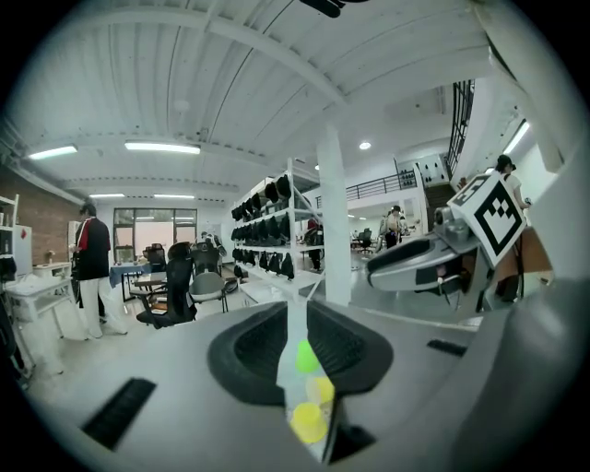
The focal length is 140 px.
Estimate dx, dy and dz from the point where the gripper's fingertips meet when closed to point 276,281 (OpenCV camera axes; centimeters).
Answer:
(-24.5, 52.2, 151.9)

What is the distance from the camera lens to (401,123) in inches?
112.20

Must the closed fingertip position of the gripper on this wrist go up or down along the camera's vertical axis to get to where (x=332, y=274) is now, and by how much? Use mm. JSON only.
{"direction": "down", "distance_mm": 411}

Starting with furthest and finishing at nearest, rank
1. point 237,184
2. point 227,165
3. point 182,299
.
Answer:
point 237,184, point 227,165, point 182,299

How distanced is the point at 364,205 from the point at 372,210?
19.72 inches

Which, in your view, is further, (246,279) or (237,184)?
(237,184)

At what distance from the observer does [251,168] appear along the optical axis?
3151mm

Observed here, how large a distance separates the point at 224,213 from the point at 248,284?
3278mm

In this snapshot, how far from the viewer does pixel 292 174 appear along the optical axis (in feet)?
4.571

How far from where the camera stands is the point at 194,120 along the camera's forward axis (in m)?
1.402

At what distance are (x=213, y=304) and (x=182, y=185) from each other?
322.8cm

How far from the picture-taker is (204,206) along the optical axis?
447.0 centimetres

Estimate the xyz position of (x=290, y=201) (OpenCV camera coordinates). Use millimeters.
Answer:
(-48, -333, 1371)

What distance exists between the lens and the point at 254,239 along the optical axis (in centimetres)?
194.8

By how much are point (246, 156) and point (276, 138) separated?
26.82 inches

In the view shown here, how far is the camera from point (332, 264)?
1547 mm

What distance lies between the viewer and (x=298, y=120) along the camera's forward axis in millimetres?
1766

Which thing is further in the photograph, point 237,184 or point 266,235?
point 237,184

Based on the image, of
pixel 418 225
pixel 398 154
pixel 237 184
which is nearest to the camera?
pixel 418 225

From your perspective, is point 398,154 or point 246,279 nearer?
point 246,279

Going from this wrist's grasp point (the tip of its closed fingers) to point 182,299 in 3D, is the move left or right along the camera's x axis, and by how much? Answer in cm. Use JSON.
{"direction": "left", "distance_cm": 111.5}

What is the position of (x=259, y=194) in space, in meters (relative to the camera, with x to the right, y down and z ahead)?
(-0.534, -0.585, 1.975)

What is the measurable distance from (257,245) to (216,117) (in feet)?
6.915

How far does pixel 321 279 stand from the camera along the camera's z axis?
1.637 meters

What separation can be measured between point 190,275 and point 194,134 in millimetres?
2178

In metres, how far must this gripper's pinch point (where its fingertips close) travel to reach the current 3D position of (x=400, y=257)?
0.166

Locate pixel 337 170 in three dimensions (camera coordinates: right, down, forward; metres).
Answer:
(0.512, -0.783, 1.559)
